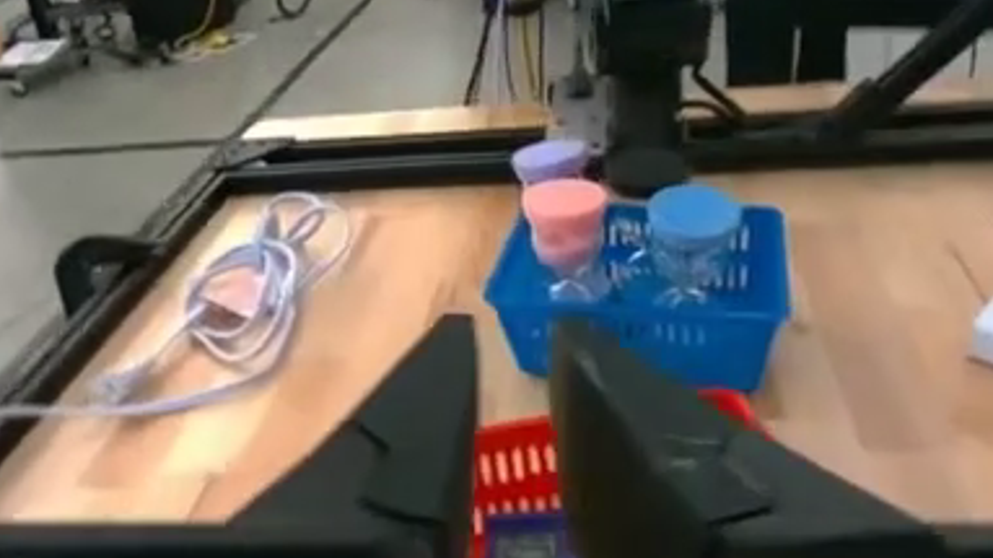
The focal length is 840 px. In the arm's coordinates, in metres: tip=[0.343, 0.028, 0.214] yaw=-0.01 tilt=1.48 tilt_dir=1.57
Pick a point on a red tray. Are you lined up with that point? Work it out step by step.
Red tray: at (517, 473)
Where the gripper would land if lowered vertically: below the image
Gap right in the image: about -0.004 m
Gap up in the image: about 0.182 m
Image right, in the arm's axes = (cos(yaw), sin(yaw)) = (cos(-0.01), sin(-0.01)) = (1.000, -0.010)
Image up, in the arm's axes = (-sin(yaw), cos(yaw)) = (0.010, 1.000)
Move = gap right * image right + gap up * image up = -0.004 * (1.000, -0.010) + 0.182 * (0.010, 1.000) = (-0.002, 0.182) m
Goal = tip + move = (0.343, 0.028) + (-0.002, 0.182) = (0.341, 0.210) m
Length of the move = sqrt((-0.002)^2 + 0.182^2) = 0.182 m
Lined up (within 0.02 m)? 0.182 >= 0.02, so no
